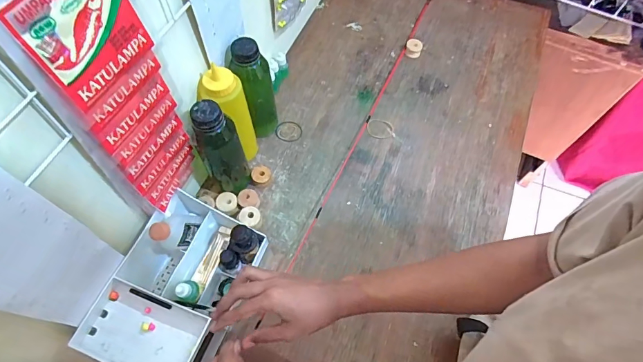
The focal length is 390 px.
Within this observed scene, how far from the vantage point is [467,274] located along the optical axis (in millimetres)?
407

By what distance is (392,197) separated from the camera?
0.666 meters

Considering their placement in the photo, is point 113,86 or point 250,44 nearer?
point 113,86

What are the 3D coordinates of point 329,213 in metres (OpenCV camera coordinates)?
(0.013, 0.053, 0.643)

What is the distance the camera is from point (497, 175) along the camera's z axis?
0.691 m

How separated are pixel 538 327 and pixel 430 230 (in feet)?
1.120

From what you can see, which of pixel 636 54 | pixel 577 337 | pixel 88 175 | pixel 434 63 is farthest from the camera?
pixel 636 54

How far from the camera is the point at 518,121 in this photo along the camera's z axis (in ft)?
2.467

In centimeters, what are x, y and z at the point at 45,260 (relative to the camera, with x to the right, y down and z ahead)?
(-25.5, 7.4, 35.9)

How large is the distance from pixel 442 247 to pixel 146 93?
48.4cm

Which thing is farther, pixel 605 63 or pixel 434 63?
pixel 605 63

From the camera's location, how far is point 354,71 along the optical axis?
0.795 m

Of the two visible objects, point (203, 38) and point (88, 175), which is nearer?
point (88, 175)

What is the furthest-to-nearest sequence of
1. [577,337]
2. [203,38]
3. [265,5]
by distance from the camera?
[265,5]
[203,38]
[577,337]

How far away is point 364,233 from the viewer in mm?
635

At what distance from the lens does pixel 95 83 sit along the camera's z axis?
34.3cm

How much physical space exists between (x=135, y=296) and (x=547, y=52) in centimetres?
111.9

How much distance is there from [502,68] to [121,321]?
827mm

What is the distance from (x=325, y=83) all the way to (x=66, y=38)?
52.9cm

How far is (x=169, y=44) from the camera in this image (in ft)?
1.622

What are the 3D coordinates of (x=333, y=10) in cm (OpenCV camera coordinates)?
(2.7, -38.8, 88.0)

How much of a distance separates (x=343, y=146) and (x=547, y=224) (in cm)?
116.8

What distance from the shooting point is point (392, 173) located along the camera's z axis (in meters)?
0.689
